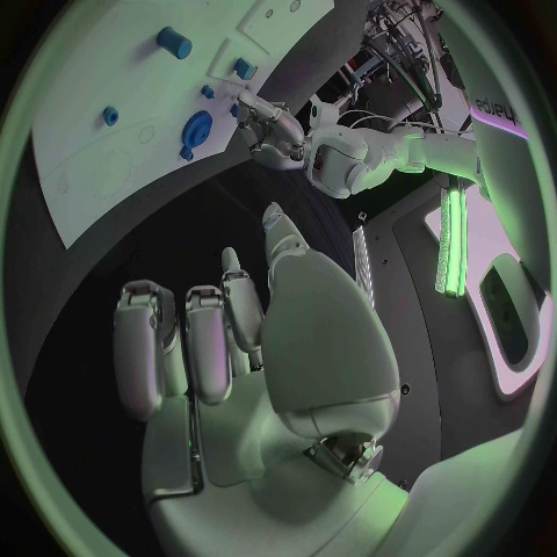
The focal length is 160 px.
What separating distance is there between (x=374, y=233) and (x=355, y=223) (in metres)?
0.435

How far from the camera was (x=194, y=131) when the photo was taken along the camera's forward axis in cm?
19.5

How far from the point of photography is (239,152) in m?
0.471

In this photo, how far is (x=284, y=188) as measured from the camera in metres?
1.339

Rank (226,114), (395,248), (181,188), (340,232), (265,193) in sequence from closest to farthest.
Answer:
1. (226,114)
2. (181,188)
3. (265,193)
4. (395,248)
5. (340,232)

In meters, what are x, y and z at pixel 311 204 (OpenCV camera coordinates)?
(0.430, -0.679, 1.689)

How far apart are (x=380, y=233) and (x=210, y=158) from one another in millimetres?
2541

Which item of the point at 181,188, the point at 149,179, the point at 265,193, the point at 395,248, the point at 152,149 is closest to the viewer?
the point at 152,149

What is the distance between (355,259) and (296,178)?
1344mm

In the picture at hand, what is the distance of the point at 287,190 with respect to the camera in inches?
53.71

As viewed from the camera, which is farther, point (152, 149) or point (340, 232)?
point (340, 232)

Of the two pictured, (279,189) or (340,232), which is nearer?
(279,189)

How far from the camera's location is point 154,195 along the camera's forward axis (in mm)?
250

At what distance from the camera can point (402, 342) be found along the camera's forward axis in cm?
109.4

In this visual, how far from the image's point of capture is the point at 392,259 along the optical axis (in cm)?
166.0

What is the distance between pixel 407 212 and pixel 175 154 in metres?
2.807

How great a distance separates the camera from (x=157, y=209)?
0.291 metres

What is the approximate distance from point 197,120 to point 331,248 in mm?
1754

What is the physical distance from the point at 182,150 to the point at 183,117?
60mm

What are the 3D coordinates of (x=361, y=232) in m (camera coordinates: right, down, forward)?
(1.543, -0.652, 2.468)

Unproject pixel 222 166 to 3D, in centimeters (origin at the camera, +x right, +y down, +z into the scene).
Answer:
(-16.9, -29.4, 44.6)

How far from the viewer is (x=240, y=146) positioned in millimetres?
441

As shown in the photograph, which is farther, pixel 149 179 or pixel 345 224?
pixel 345 224
